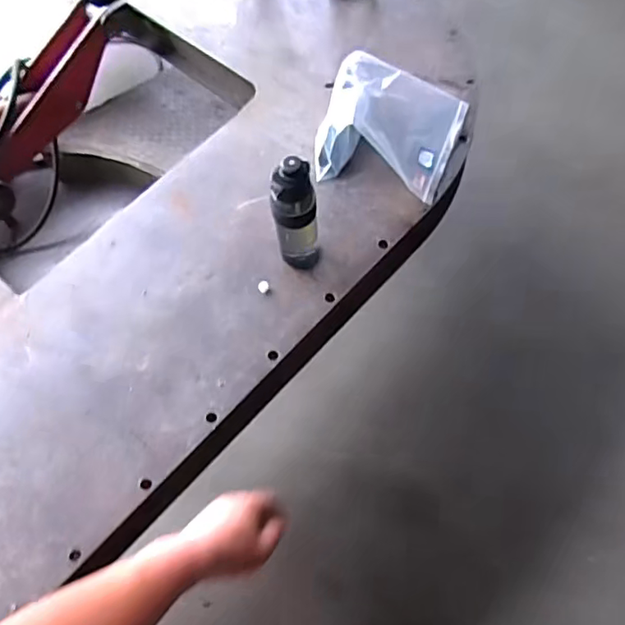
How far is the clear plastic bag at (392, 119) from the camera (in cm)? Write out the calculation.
Edges: (326, 112), (465, 158)
Real size ≈ 30.3 cm
Size in the image = √((465 - 326)² + (158 - 112)²) = 146 px
Focal length ≈ 540 px
Distance = focal length × real size / size in the image = 540 × 30.3 / 146 = 112.1 cm
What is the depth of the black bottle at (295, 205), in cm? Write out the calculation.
Edges: (289, 155), (300, 270)
Real size ≈ 20.6 cm
Size in the image = √((300 - 289)² + (270 - 155)²) = 116 px
Distance = focal length × real size / size in the image = 540 × 20.6 / 116 = 95.9 cm
